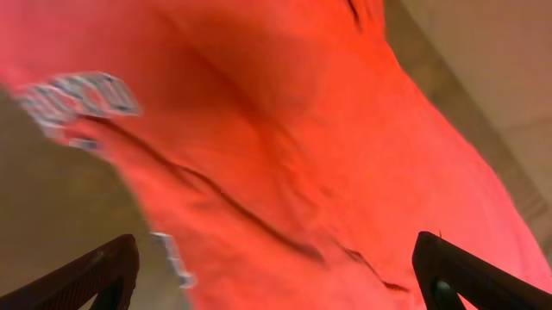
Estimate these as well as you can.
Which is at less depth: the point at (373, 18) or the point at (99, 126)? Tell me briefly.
Looks like the point at (99, 126).
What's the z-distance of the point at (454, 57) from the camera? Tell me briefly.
Roughly 309 millimetres.
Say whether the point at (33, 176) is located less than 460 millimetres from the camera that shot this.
Yep.
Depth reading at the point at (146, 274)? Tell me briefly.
Roughly 218 millimetres from the viewpoint.
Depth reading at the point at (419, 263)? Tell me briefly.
That's 93 millimetres.
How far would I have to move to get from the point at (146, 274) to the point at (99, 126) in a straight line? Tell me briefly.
Roughly 123 millimetres in a straight line.
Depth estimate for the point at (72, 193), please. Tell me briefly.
Maybe 218 millimetres.
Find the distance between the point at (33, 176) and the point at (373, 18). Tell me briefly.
Around 348 millimetres, point to point.
